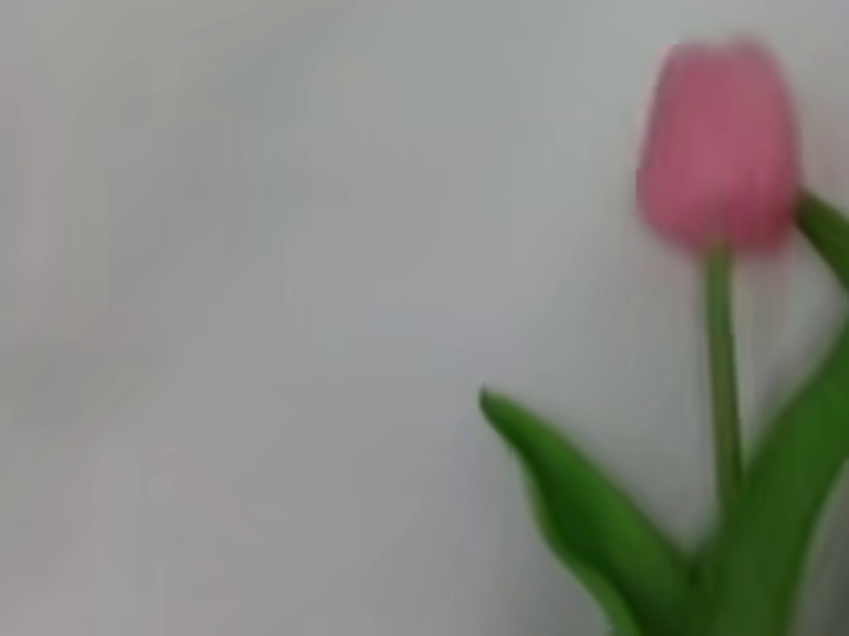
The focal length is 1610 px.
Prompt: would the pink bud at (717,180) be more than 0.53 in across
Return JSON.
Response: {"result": true}

